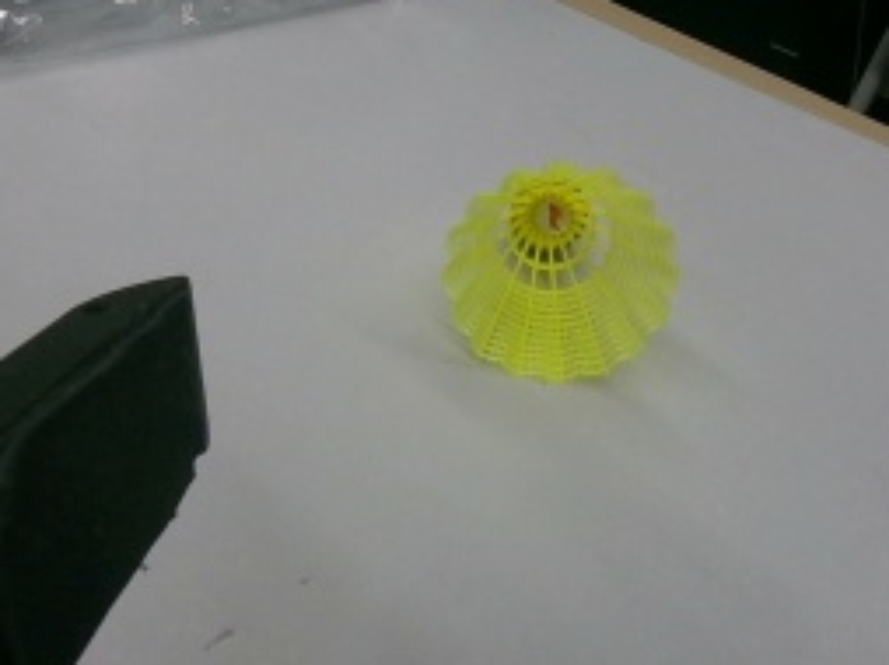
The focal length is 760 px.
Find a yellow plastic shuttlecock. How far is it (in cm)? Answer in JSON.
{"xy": [561, 267], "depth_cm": 23.8}
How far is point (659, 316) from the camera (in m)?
0.214
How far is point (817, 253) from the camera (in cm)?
30.4
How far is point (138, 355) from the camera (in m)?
0.074
